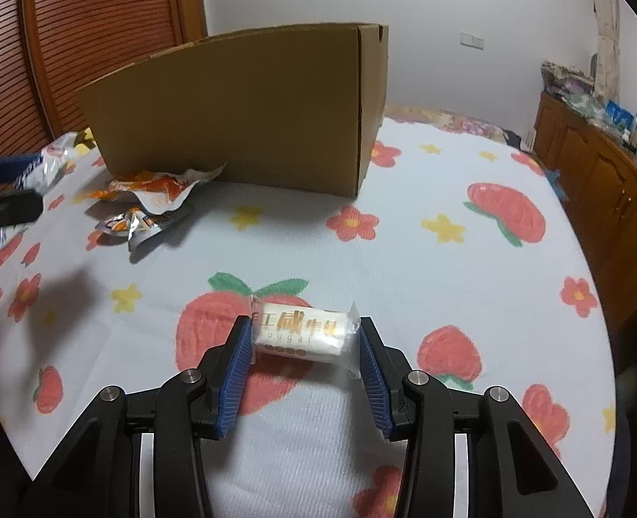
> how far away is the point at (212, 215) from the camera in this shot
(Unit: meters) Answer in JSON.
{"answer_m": 0.201}
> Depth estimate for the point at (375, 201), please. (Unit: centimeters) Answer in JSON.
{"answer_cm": 20.4}
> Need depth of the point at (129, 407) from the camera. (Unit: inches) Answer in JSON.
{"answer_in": 2.4}
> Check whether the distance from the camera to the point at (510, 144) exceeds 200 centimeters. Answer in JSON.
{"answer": false}
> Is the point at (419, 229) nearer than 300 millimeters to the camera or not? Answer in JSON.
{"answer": true}
